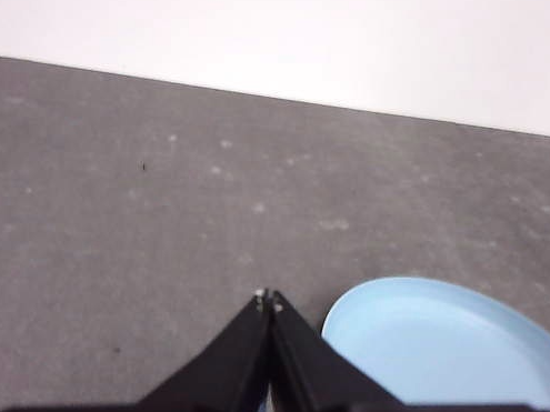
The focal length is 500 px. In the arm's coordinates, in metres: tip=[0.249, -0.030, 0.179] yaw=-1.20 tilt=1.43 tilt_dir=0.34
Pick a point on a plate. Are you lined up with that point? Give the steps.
Plate: pixel (461, 350)
Going straight down, the gripper lands: below the image
Offset right in the image ≈ 0.180 m
Offset up in the image ≈ 0.178 m
Image right, in the arm's axes = (cos(yaw), sin(yaw)) = (cos(-1.20), sin(-1.20)) = (0.362, -0.932)
Image up, in the arm's axes = (-sin(yaw), cos(yaw)) = (0.932, 0.362)
Move = offset right · image right + offset up · image up = 0.180 · (0.362, -0.932) + 0.178 · (0.932, 0.362) = (0.231, -0.103) m
Goal = tip + move = (0.249, -0.030) + (0.231, -0.103) = (0.480, -0.133) m
Length of the move = √(0.231² + (-0.103)²) = 0.253 m
Lined up (within 0.02 m)? 0.253 ≥ 0.02, so no
